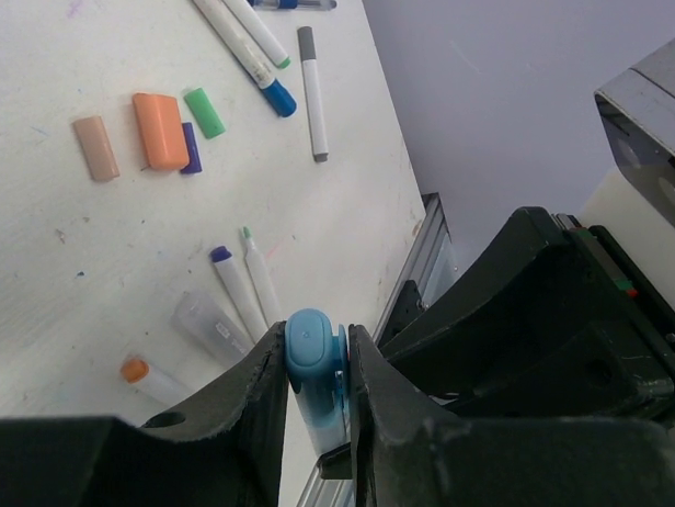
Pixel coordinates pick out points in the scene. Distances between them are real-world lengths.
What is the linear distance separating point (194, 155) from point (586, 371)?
0.766 ft

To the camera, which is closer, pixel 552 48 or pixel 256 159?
pixel 256 159

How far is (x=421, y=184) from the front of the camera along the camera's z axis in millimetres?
696

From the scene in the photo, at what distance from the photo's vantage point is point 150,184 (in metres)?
0.248

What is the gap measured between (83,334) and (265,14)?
0.284 metres

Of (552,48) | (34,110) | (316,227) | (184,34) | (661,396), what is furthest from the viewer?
(552,48)

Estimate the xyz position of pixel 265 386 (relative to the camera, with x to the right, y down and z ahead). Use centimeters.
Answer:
(-1.5, 2.8, 8.9)

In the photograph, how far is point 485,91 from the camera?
57.1 cm

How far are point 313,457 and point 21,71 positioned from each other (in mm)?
330

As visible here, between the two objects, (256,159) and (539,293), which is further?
(256,159)

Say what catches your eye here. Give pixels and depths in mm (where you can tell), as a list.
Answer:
- thinner green-tipped pen (260,283): 312 mm
- orange-tipped pen (140,372): 223 mm
- frosted clear barrel (207,323)
- purple-tipped pen (238,299): 293 mm
- slim blue ballpoint (288,1)

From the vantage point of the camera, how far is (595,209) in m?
0.153

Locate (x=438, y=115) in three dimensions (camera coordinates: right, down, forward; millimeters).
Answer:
(147, -199, 615)

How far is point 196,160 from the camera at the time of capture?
0.264 meters

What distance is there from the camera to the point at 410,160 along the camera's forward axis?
0.676 metres

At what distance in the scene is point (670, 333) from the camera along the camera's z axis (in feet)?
0.400

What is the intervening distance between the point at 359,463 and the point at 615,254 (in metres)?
0.114

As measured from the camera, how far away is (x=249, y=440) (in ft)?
0.234
